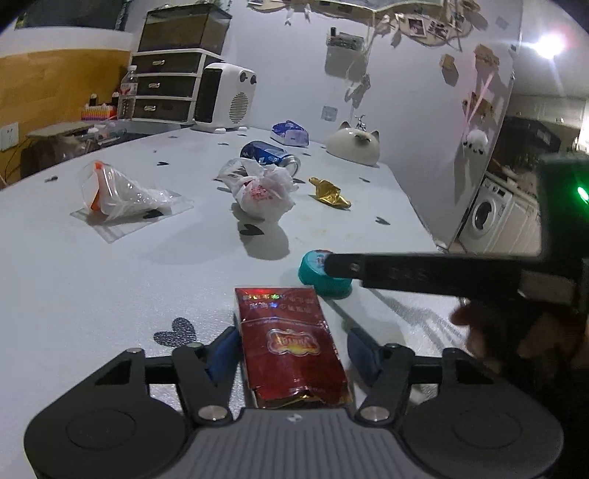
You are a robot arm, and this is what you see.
Looking through the camera, the surface at x=180, y=148 is about 54.7 cm away.
Between the surface at x=221, y=279 and the surface at x=204, y=375, the distance is 14.6 cm.
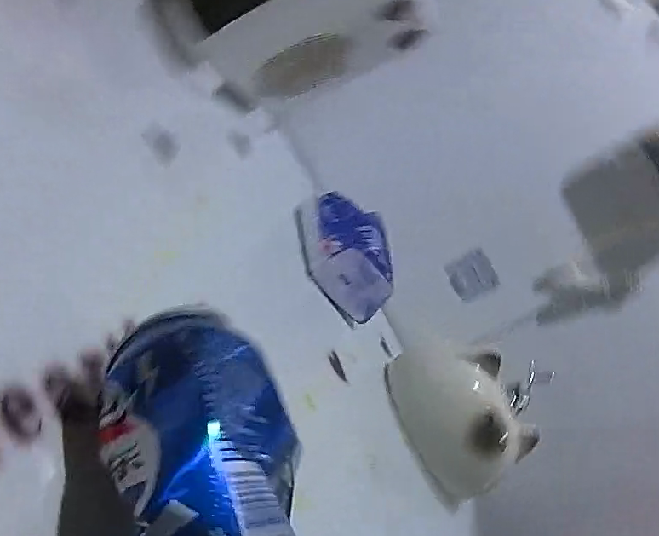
Looking through the camera, the surface at x=361, y=353 is about 63.0 cm away.
Between the surface at x=361, y=353 and the surface at x=545, y=407, the distance is 32.7 cm.
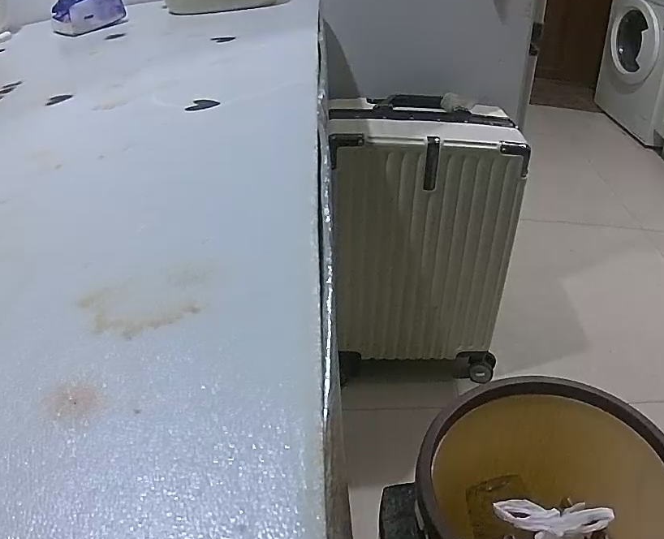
Looking through the camera, the surface at x=222, y=110 is about 45.4 cm away.
Between the surface at x=137, y=450 and the surface at x=325, y=429, the distance is 6.2 cm.
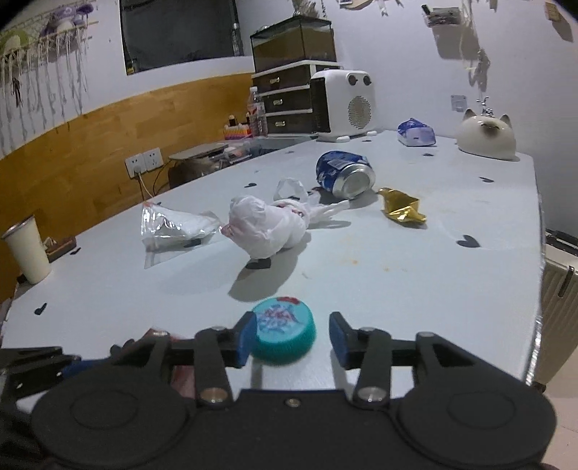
Looking through the camera, the surface at x=189, y=92 is about 103.3 cm away.
Between the surface at x=470, y=441 and the surface at x=313, y=176, the distance is 50.2 cm.
